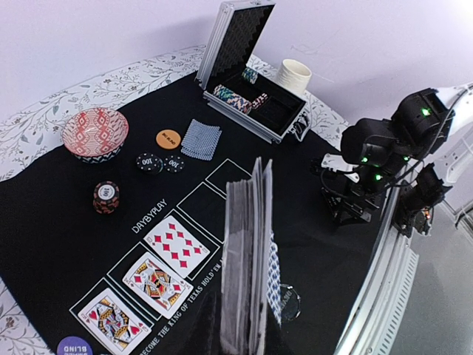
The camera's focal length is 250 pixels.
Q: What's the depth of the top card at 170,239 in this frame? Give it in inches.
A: 14.1 inches.
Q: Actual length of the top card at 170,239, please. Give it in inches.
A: 3.4 inches.
